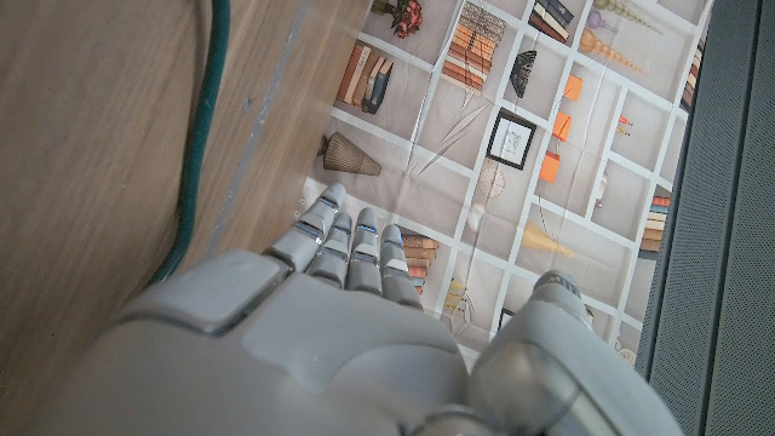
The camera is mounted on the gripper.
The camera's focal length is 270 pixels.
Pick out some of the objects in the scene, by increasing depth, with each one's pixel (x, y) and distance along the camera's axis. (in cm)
- green cable: [197, 135], 18.7 cm
- bookshelf print fabric sheet: [514, 149], 62.2 cm

